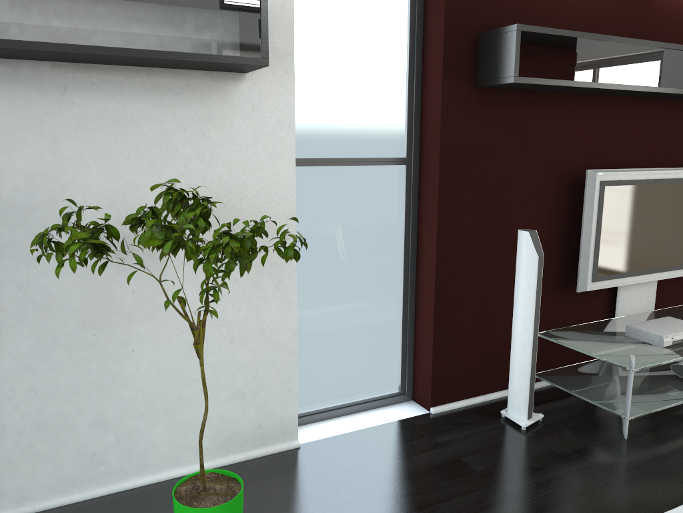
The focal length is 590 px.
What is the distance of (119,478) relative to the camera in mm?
2872

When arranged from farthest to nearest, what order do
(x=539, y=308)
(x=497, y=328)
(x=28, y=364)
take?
1. (x=497, y=328)
2. (x=539, y=308)
3. (x=28, y=364)

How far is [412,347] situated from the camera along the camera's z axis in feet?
12.5

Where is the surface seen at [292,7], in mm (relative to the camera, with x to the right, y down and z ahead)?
(-238, -1207, 2873)

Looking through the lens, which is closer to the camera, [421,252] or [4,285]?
[4,285]

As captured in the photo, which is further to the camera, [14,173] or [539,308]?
[539,308]

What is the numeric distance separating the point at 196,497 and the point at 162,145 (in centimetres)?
152

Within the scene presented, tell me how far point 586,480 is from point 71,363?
255cm

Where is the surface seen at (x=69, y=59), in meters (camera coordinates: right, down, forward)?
(-1.09, -0.79, 2.37)

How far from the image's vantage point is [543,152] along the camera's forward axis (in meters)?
3.78

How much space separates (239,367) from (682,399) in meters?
2.66

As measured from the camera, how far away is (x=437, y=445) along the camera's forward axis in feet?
10.9

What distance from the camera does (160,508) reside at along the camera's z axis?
2.72 m

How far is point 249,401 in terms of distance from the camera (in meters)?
3.12

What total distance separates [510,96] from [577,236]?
1126 mm

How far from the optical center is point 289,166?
9.85 feet

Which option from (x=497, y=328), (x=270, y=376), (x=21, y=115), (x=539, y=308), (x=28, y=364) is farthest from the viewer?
(x=497, y=328)

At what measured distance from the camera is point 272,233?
302cm

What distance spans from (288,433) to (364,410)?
63 cm

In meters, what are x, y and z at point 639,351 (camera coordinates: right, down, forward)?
(1.80, 0.57, 3.58)

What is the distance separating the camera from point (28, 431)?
2.65 meters

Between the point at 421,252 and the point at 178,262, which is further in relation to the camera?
the point at 421,252

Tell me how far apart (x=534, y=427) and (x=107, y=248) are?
2663 mm
